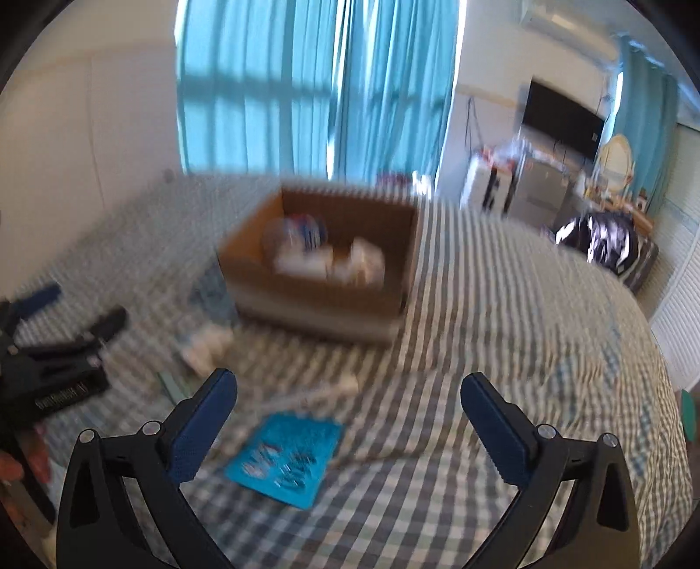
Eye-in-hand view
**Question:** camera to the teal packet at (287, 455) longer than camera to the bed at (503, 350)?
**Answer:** No.

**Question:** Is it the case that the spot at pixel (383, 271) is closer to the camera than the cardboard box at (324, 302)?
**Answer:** No.

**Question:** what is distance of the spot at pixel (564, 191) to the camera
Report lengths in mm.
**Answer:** 1341 millimetres.

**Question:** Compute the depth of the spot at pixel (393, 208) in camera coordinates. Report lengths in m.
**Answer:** 0.383 metres.

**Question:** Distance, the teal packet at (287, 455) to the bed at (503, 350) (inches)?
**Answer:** 11.6 inches.

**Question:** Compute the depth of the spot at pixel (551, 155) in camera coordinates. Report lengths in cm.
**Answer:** 146.3 centimetres.

